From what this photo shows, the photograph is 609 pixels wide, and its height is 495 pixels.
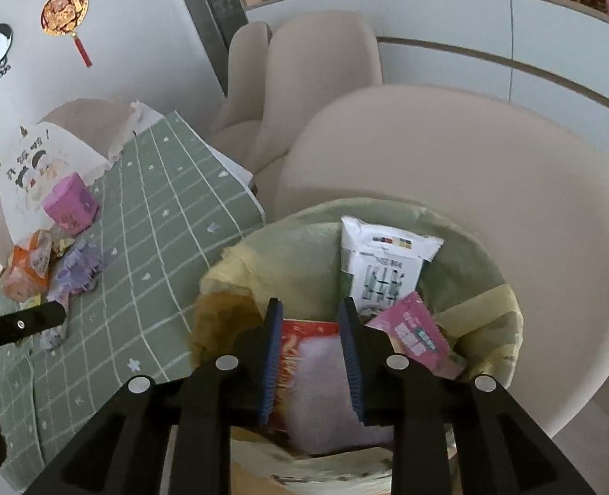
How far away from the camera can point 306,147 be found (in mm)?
264

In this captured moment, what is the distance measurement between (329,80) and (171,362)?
835mm

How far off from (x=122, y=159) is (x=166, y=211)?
373 mm

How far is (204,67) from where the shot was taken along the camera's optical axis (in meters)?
1.899

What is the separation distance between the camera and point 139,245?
35.0 centimetres

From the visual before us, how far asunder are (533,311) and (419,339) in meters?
0.094

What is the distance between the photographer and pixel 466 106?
0.176m

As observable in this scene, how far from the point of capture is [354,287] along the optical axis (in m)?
0.226

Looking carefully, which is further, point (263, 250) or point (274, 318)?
point (263, 250)

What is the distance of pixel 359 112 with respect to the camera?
0.228 m

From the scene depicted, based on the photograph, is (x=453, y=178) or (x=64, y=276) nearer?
(x=453, y=178)

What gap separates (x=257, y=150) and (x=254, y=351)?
0.979 metres

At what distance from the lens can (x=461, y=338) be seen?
0.633 ft

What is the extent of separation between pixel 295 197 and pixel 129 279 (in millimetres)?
228

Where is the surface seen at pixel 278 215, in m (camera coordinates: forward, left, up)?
(0.320, 0.029, 0.035)

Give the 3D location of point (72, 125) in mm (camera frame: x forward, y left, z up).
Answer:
(600, 685, 346)

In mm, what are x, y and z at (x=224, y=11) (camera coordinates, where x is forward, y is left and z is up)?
(1241, 480, 1369)

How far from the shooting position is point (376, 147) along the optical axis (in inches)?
9.07

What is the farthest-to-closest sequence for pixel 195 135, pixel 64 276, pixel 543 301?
pixel 195 135, pixel 64 276, pixel 543 301

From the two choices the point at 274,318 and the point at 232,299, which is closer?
the point at 274,318

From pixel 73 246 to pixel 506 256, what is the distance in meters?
0.621

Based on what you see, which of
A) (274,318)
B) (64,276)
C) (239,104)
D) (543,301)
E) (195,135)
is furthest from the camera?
(239,104)

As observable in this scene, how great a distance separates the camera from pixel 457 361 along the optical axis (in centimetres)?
18.4
